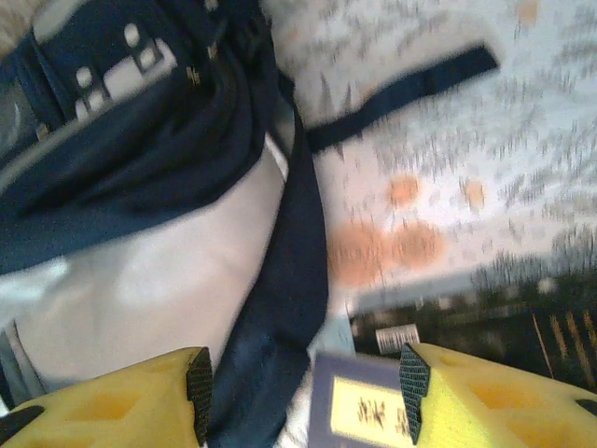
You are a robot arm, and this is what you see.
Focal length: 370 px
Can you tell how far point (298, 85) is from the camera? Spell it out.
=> three hundred four millimetres
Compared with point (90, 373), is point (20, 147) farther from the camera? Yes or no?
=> yes
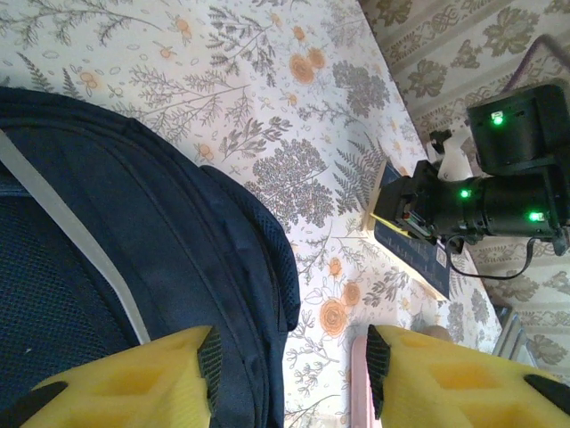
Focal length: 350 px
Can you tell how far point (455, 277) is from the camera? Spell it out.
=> five hundred sixty-one millimetres
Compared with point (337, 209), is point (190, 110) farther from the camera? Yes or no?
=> no
